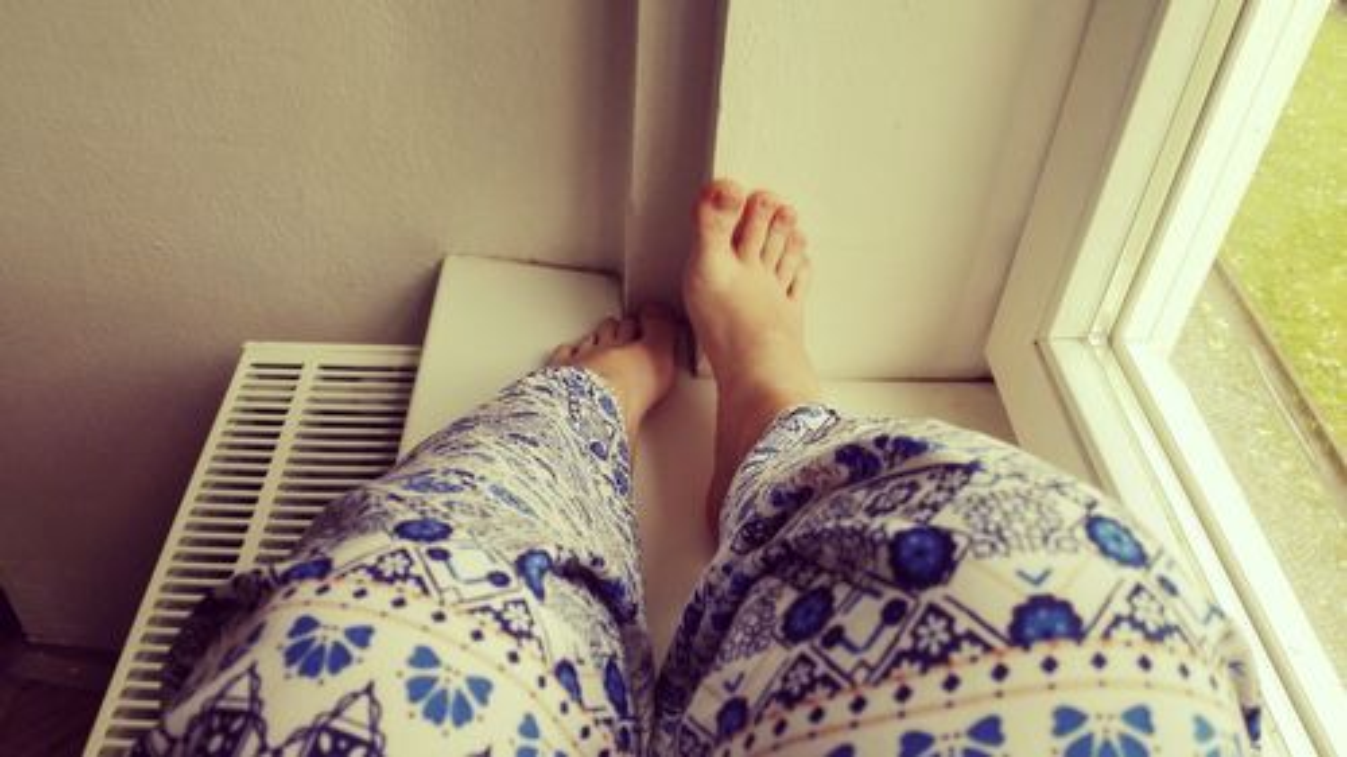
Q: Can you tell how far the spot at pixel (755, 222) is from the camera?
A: 99.6 centimeters.
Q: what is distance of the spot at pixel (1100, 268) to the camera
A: 97.1 centimeters.
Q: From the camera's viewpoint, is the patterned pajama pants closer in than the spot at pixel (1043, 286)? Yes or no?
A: Yes.
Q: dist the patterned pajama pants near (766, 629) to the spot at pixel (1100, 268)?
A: 36.9 centimeters.
